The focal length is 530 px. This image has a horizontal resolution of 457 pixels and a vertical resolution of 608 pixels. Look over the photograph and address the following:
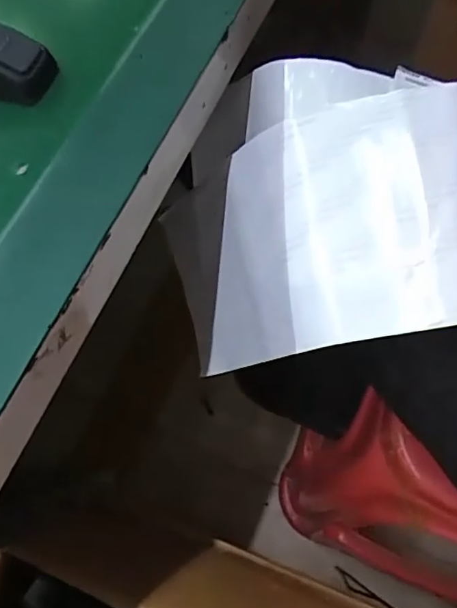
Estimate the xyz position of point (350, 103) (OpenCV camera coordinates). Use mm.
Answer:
(84, -139, 366)

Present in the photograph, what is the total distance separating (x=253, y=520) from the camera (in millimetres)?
920

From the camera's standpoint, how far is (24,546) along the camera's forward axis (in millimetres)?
562

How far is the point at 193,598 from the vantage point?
21.73 inches

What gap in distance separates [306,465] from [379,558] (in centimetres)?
15.4

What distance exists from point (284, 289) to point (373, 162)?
105 millimetres

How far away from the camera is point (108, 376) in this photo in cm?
94.5

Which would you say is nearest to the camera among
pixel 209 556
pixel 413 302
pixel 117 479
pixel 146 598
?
pixel 413 302

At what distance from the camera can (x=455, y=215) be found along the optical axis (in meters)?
0.336

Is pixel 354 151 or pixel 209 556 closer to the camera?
pixel 354 151

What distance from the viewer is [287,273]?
378mm

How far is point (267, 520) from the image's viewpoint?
92.2 cm

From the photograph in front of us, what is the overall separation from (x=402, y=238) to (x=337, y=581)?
28.79 inches

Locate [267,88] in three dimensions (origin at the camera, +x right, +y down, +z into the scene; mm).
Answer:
(30, -167, 406)

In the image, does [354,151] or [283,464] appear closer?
[354,151]

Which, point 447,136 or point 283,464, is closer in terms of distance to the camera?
point 447,136

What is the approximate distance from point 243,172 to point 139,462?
65.7 cm

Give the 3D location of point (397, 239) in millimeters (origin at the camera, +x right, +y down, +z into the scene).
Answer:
(107, -41, 341)

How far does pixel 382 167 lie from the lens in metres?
0.352

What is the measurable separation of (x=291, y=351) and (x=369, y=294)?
0.070 metres

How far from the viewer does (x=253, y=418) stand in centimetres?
98.4

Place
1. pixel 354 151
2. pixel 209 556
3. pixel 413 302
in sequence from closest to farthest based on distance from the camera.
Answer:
pixel 413 302 → pixel 354 151 → pixel 209 556

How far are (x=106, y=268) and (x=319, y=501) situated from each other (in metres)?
0.578
